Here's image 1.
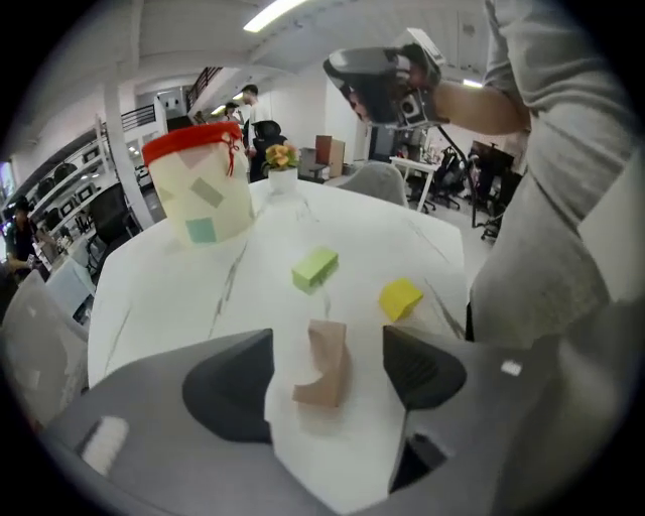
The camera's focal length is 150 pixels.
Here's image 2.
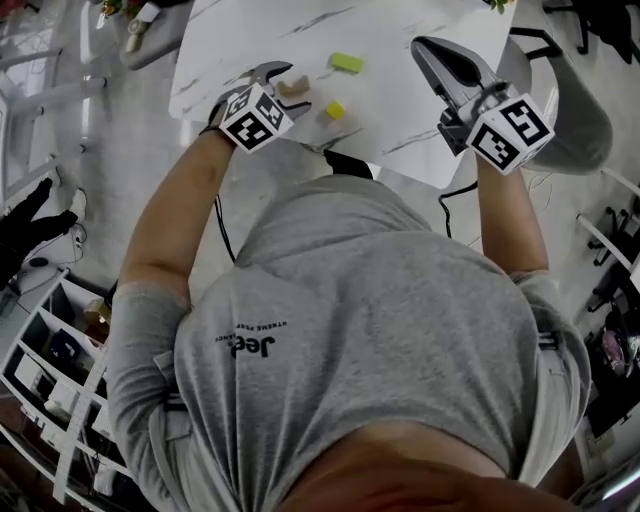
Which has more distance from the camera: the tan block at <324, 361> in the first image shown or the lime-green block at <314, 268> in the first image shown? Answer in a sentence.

Looking at the lime-green block at <314, 268> in the first image shown and the tan block at <324, 361> in the first image shown, the one further back is the lime-green block.

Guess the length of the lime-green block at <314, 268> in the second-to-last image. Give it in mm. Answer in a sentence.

Tip to tip, the lime-green block at <314, 268> in the second-to-last image measures about 68 mm.

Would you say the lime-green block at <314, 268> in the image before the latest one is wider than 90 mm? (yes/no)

No.

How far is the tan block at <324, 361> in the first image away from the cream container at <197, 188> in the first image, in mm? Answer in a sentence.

The tan block at <324, 361> in the first image and the cream container at <197, 188> in the first image are 274 mm apart.

